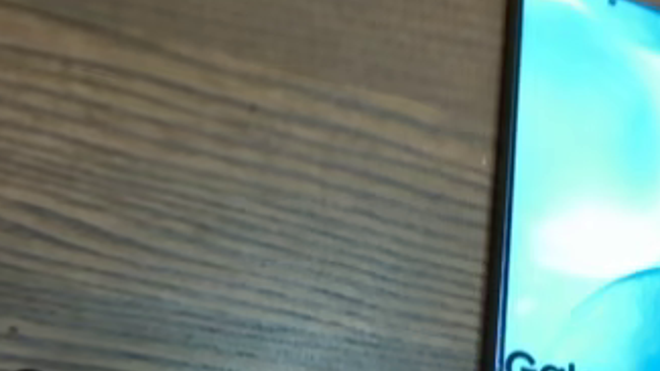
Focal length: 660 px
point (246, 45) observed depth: 189 mm
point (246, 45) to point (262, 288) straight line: 71 mm
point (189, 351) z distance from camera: 151 mm
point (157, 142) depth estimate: 170 mm
